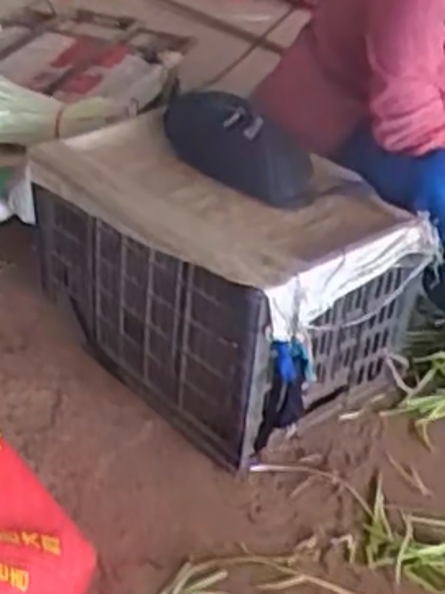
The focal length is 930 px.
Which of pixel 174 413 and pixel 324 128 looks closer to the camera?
pixel 174 413

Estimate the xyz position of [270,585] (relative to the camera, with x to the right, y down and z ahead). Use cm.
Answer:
(6.0, 35.4, 113.4)

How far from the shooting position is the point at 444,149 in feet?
4.620

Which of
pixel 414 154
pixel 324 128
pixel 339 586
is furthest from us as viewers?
pixel 324 128

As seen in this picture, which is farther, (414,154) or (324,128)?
(324,128)

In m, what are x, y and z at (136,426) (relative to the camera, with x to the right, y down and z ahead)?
(-0.126, 0.190, 1.360)

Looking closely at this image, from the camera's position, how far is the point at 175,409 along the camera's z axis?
1355 mm

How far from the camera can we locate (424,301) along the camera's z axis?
161.4 cm

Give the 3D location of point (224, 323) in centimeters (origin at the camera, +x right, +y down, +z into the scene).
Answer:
(0.3, 3.4, 120.3)

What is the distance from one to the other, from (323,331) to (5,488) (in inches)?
17.86

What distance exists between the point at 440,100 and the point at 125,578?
0.847m

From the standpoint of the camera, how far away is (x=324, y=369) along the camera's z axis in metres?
1.280

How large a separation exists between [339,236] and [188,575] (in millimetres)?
488

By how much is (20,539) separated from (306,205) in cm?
63.2

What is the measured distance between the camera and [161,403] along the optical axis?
138.9 centimetres

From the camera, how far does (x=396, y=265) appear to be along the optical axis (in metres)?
1.288

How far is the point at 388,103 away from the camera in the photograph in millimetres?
1421

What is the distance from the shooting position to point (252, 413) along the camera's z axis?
1.239 meters

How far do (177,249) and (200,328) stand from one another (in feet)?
0.370

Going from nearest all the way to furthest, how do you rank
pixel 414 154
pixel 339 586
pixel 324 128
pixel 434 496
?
1. pixel 339 586
2. pixel 434 496
3. pixel 414 154
4. pixel 324 128

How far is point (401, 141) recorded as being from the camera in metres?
1.409

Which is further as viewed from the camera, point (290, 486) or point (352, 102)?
point (352, 102)

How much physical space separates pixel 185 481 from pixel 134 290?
0.942 ft
